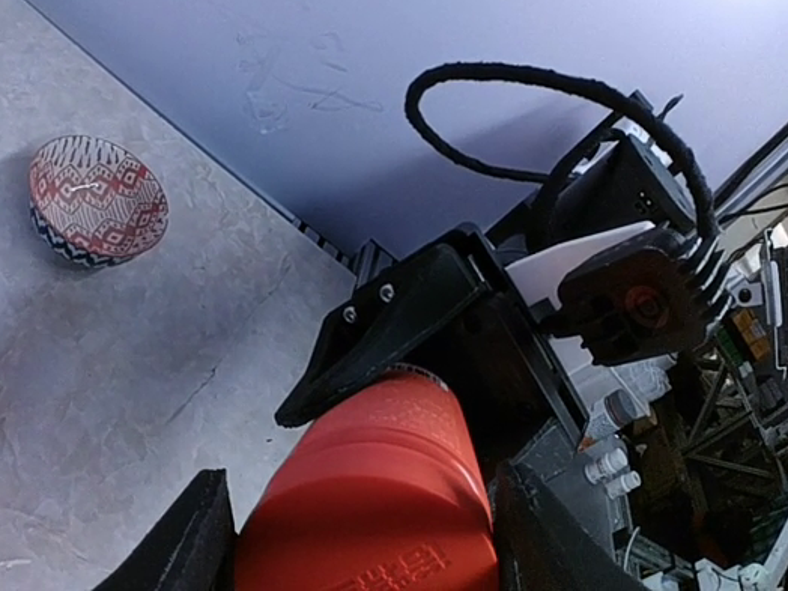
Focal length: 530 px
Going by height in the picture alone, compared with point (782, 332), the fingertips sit lower.
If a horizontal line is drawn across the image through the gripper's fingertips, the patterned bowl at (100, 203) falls above it.
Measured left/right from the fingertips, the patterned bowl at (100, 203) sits 213 mm to the left.
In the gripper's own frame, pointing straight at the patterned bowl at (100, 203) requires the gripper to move down.
